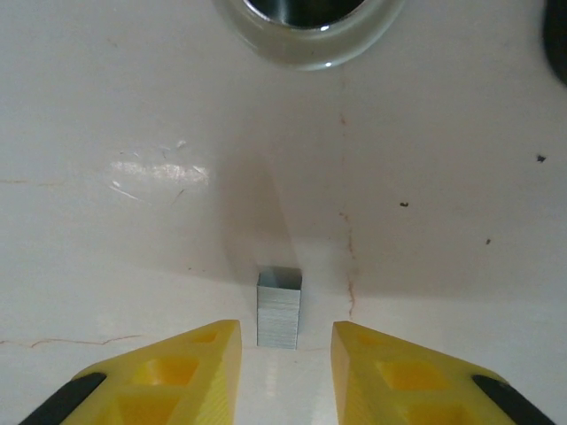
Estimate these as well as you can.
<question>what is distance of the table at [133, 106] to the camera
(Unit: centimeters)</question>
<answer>about 7.9 cm</answer>
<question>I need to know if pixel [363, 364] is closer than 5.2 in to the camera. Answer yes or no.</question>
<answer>yes</answer>
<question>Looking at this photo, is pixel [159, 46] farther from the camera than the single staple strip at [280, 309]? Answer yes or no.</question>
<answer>no</answer>
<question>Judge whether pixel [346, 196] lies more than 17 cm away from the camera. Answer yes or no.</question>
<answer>no</answer>
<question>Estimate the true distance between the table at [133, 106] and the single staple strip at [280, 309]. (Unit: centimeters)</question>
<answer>about 7.0 cm</answer>
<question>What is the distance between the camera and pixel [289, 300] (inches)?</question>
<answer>about 4.2 in</answer>
